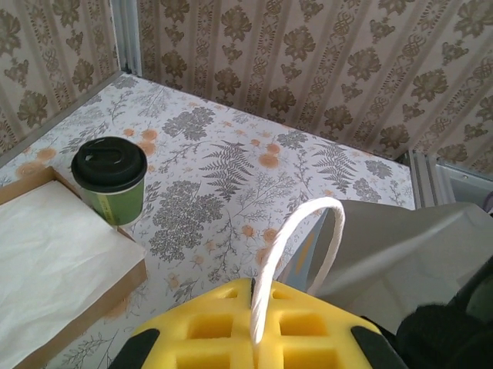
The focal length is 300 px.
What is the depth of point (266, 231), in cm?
48.7
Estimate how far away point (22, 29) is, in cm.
47.6
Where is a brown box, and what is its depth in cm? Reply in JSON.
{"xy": [132, 280], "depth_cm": 36.3}
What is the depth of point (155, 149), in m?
0.56
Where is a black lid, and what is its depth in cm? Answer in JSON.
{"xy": [108, 164], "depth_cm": 36.1}
